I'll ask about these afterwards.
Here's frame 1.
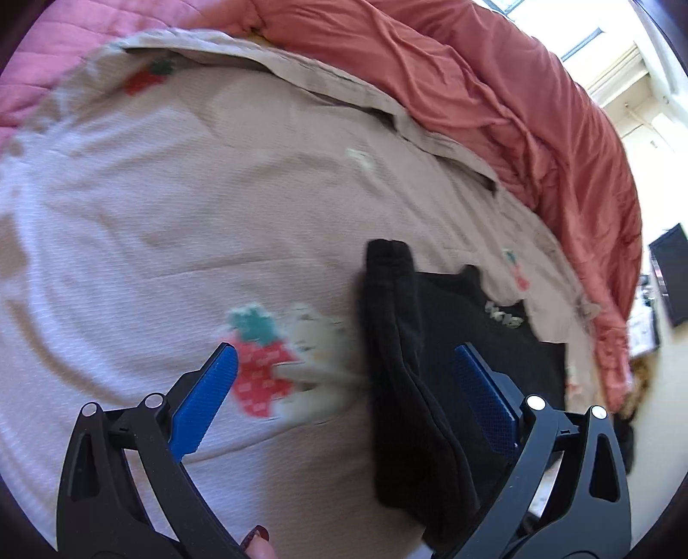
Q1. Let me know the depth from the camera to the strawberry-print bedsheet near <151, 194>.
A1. 14.3 cm

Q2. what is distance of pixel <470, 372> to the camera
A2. 9.2 cm

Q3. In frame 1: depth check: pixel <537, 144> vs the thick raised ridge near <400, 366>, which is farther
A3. pixel <537, 144>

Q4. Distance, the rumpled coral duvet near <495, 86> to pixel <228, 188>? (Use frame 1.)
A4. 48.6 cm

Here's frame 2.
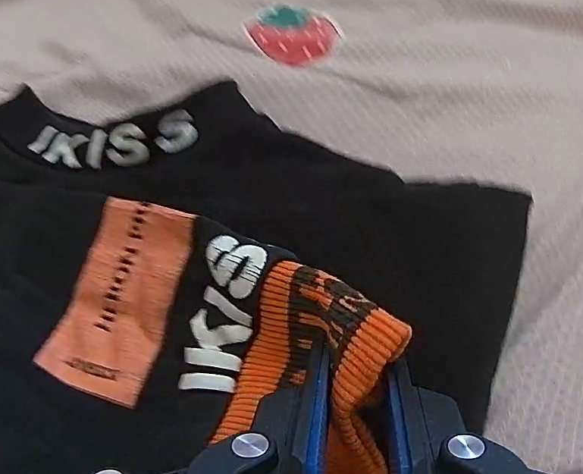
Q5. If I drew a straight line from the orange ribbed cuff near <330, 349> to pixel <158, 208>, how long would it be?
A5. 9.1 cm

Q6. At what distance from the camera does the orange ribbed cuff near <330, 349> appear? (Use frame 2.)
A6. 11.2 cm

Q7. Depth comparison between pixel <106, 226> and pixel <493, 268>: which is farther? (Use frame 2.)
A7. pixel <106, 226>

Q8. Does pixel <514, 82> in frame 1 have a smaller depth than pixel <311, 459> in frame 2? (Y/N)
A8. N

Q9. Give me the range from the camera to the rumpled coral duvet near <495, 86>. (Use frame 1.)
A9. 33.4 cm

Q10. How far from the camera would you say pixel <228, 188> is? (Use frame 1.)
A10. 17.7 cm

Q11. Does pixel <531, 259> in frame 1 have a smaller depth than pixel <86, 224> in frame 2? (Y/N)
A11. N

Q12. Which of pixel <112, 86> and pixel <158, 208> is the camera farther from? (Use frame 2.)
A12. pixel <112, 86>

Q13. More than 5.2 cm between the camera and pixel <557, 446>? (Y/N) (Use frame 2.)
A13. Y

